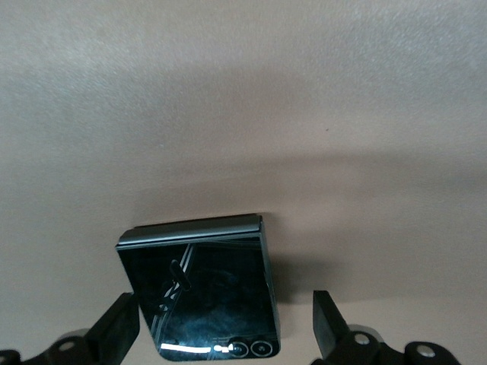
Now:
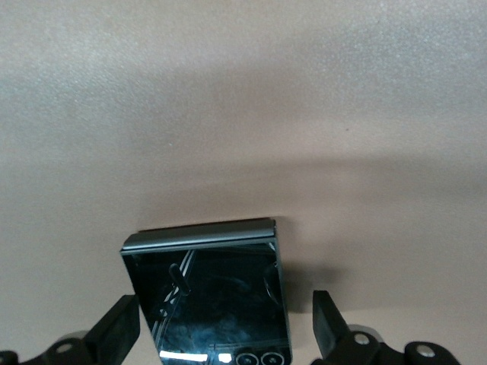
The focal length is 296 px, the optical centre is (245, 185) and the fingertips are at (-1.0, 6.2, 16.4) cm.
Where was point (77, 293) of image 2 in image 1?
[78, 286]
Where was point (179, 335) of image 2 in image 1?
[173, 325]
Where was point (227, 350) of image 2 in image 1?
[220, 340]
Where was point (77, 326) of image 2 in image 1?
[78, 318]
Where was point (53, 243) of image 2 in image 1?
[54, 239]
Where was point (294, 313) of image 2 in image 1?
[283, 304]
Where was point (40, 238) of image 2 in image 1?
[42, 234]
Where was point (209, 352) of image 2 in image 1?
[202, 341]
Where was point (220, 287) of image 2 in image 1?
[210, 279]
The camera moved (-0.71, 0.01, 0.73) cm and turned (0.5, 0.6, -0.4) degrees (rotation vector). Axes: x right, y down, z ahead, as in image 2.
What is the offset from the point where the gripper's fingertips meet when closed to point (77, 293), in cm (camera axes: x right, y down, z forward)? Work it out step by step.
In image 1: (78, 286)
Lens distortion: small
Corrected for the turn = (78, 286) rotated by (-0.5, -0.6, 0.4) degrees = (73, 288)
Shift in y = 288 - 293 = -5 px, too small to triangulate
Depth: about 15.6 cm
Right of the camera = (x - centre x) * depth / focal length = (77 - 245) * 15.6 / 296 = -8.9 cm
Down from the camera = (y - centre y) * depth / focal length = (293 - 185) * 15.6 / 296 = 5.7 cm
Offset = (right, down, depth) - fingertips = (-8.9, 5.7, 15.6) - (-1.0, 6.2, 16.4) = (-7.9, -0.5, -0.8) cm
Would the fingertips close on that exact spot? no
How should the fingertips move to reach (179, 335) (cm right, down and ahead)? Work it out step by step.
In image 1: (173, 325)
Lens distortion: small
Corrected for the turn = (173, 325) rotated by (-0.5, -0.6, 0.4) degrees = (168, 328)
Shift in x = 168 - 179 = -11 px
Pixels from centre = 168 - 245 = -77 px
Depth = (focal length * move right - pixels from centre * move ahead) / shift = (296 * (-0.71) - (-77) * 0.73) / (-11) = (-210.16 - (-56.21)) / (-11) = -153.95 / (-11) = 14.0 cm
Right of the camera = (x - centre x) * depth / focal length = (179 - 245) * 14.0 / 296 = -3.1 cm
Down from the camera = (y - centre y) * depth / focal length = (335 - 185) * 14.0 / 296 = 7.1 cm
Offset = (right, down, depth) - fingertips = (-3.1, 7.1, 14.0) - (-1.0, 6.2, 16.4) = (-2.1, 0.9, -2.4) cm
Would the fingertips close on that exact spot? maybe
